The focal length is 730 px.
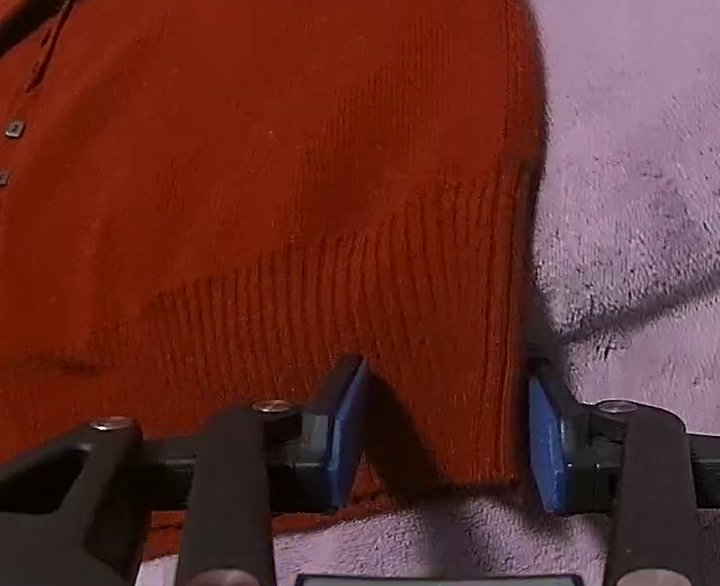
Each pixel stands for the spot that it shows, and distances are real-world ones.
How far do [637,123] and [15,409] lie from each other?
0.724 ft

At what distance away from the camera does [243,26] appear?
24.2cm

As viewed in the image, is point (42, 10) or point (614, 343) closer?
point (614, 343)

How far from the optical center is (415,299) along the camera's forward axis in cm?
15.7

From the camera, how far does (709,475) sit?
3.35 inches

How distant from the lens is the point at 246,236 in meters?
0.195

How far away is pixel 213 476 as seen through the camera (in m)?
0.083

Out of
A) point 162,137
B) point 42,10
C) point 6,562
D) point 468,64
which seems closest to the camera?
point 6,562

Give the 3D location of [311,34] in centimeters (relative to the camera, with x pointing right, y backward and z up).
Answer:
(-1.6, -21.6, 7.9)

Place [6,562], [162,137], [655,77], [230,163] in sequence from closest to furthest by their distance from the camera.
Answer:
[6,562]
[655,77]
[230,163]
[162,137]

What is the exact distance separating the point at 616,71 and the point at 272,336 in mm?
103

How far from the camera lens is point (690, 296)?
0.141 metres

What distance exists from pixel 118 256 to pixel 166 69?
0.257ft

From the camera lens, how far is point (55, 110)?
300 millimetres

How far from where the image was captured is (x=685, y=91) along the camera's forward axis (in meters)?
0.136

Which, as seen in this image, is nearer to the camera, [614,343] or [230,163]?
[614,343]

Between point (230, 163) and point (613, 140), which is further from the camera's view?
point (230, 163)

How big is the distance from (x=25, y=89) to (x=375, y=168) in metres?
0.248

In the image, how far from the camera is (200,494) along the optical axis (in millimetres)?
79

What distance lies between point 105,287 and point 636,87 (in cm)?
17.0

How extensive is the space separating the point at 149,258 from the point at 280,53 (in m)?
0.076

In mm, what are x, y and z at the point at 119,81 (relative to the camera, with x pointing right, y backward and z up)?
(-99, -277, 83)

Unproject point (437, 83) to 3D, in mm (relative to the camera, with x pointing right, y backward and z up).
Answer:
(19, -172, 51)
